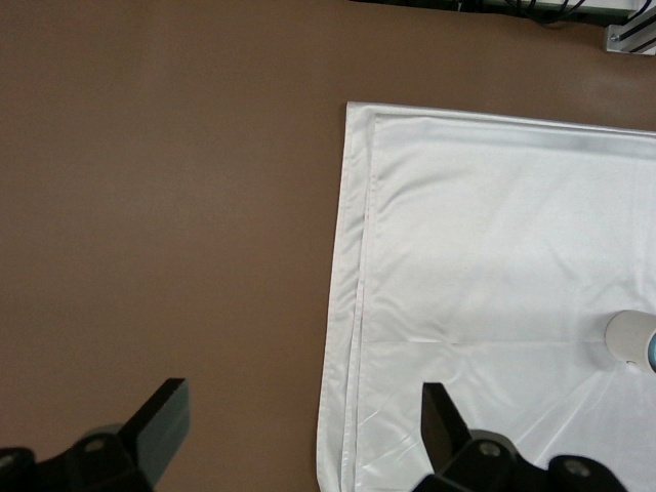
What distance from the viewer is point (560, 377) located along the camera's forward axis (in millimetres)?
653

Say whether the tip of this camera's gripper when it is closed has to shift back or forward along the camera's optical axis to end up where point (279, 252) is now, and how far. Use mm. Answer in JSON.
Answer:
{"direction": "forward", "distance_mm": 451}

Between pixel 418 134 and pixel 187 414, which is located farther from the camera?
pixel 418 134

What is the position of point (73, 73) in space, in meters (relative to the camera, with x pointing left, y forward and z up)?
(0.381, 0.581, 0.261)

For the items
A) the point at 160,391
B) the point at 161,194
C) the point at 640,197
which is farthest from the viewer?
the point at 640,197

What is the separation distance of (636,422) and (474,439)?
2.503ft

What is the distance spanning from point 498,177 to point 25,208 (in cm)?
72.4

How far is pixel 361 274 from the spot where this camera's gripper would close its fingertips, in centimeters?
46.3

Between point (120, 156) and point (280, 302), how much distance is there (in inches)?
12.85

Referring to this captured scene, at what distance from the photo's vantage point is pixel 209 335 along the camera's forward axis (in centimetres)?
61.5

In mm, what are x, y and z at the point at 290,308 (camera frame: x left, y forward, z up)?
(63, 621, -90)

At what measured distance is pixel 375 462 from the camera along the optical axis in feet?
2.109

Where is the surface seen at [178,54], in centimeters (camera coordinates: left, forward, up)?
(22.8, 58.9, 29.2)

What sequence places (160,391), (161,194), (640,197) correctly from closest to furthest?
1. (160,391)
2. (161,194)
3. (640,197)

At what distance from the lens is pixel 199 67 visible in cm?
59.2

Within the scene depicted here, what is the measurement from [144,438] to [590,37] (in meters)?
0.792

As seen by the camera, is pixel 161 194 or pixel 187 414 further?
pixel 161 194

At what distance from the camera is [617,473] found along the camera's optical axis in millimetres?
668

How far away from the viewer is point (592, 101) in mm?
628

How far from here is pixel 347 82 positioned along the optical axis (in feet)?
1.988

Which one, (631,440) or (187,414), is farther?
(631,440)

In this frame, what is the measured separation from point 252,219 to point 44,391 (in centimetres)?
41.1

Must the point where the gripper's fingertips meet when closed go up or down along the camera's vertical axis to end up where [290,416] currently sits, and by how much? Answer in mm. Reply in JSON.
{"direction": "down", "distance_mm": 203}

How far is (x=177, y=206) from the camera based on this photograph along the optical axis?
0.602 m

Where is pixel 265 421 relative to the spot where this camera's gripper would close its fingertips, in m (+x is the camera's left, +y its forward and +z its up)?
(0.093, 0.464, -0.210)

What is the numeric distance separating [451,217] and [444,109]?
0.169m

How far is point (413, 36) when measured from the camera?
608mm
